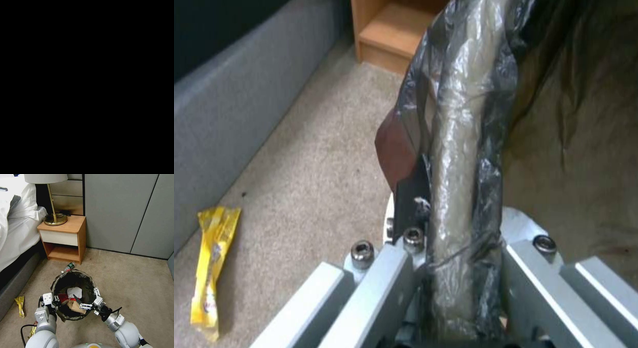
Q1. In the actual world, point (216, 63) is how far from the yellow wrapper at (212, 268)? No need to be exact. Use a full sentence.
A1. Going straight from point (216, 63) to the yellow wrapper at (212, 268) covers 26 cm.

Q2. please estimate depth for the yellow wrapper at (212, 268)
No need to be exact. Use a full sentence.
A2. In camera coordinates, the yellow wrapper at (212, 268) has a depth of 39 cm.

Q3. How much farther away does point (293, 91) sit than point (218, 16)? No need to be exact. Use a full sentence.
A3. Taking point (218, 16) as the reference, point (293, 91) is farther away by 21 cm.

